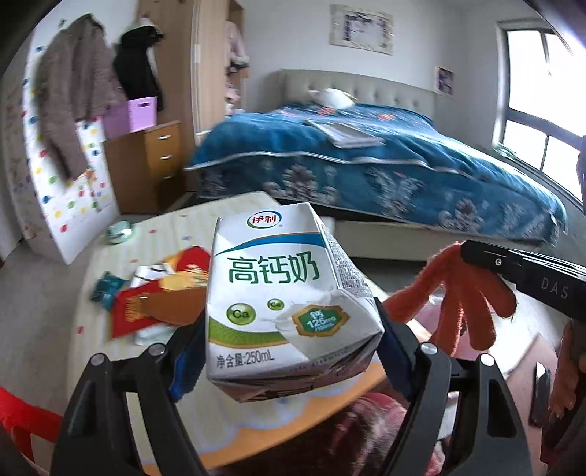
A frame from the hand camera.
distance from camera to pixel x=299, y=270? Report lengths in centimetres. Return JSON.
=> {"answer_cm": 10.2}
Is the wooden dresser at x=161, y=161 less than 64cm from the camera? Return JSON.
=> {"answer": false}
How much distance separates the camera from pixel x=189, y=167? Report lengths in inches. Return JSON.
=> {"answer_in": 21.8}
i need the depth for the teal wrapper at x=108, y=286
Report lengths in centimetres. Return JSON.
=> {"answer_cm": 23.8}
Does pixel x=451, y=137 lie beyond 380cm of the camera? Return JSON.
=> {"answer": false}
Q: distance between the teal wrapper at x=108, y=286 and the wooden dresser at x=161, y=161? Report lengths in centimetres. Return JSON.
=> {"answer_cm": 130.1}
